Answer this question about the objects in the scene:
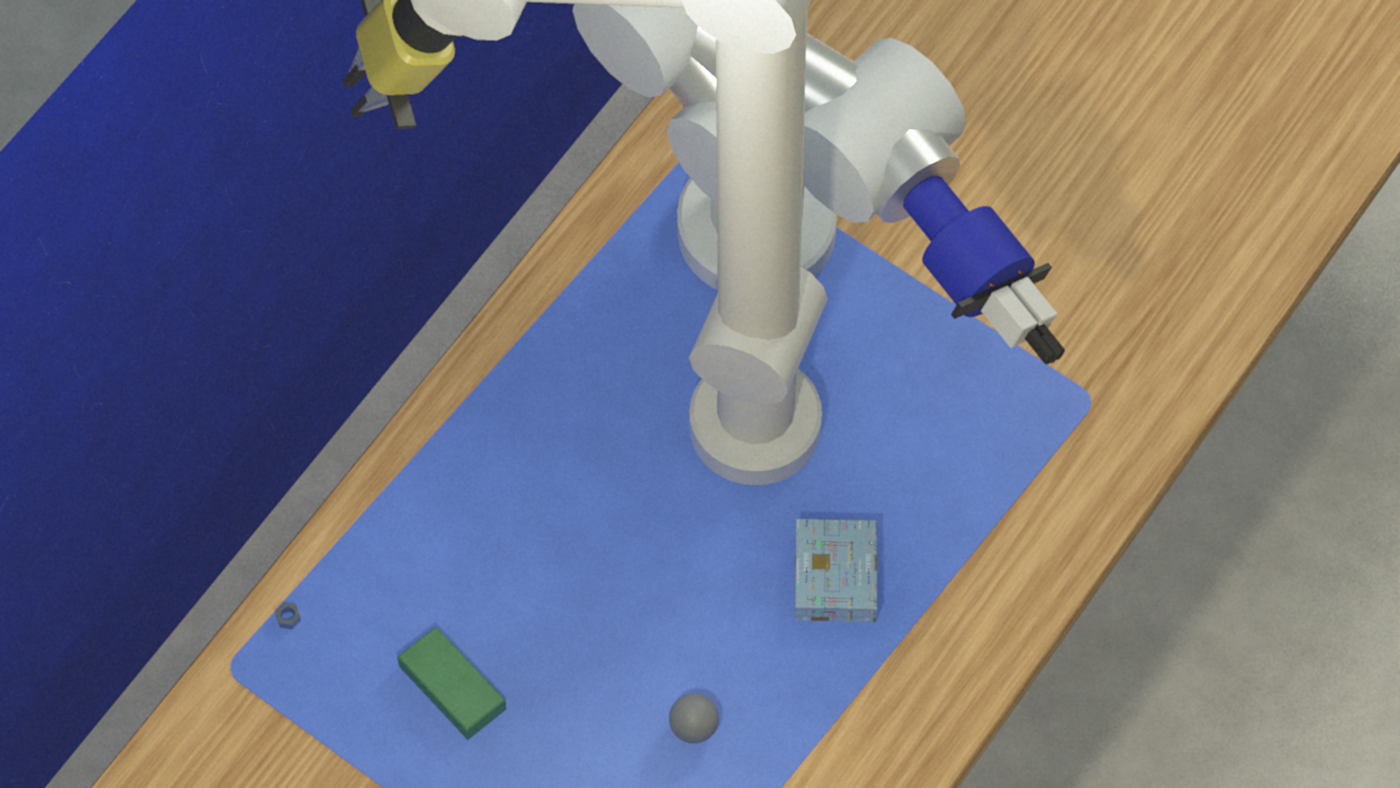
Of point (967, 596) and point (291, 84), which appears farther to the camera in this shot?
point (291, 84)

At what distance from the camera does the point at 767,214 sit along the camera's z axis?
323.7 cm

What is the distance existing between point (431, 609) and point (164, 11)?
56.2 centimetres

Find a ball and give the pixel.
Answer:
[693, 718]

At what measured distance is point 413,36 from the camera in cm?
325.3

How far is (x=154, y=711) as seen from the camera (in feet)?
11.470

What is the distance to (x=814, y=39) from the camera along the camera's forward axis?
351.9 cm

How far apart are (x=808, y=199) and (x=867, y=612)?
1.338 feet

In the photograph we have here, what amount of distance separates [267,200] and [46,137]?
0.493m

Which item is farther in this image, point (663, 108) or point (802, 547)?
point (663, 108)

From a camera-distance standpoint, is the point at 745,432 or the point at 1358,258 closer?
the point at 745,432

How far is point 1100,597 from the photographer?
4279mm

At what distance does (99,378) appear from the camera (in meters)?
3.755

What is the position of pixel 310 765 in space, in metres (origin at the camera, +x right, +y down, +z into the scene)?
(-0.331, 0.315, 3.473)

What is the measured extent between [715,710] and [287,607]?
1.263ft

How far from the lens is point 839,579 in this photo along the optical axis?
352.5cm

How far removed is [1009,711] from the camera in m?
3.514

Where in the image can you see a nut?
[284, 610]

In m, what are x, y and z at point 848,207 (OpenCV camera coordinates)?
(0.128, -0.161, 3.521)
